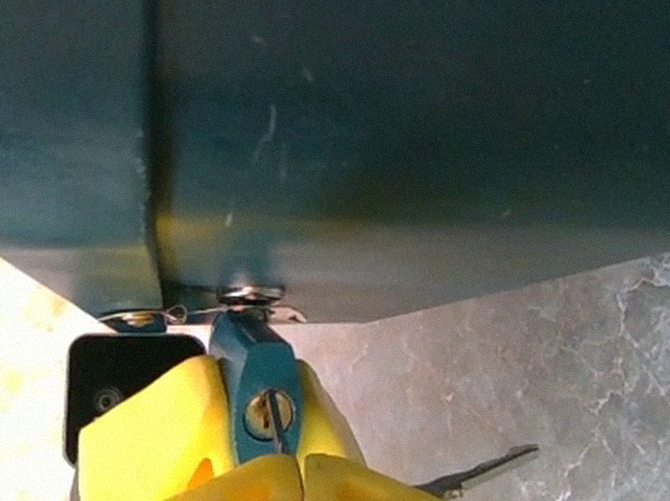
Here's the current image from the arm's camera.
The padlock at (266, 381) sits 12 cm from the camera.
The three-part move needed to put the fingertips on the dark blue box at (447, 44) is 1 cm to the right, 6 cm up and 0 cm back.
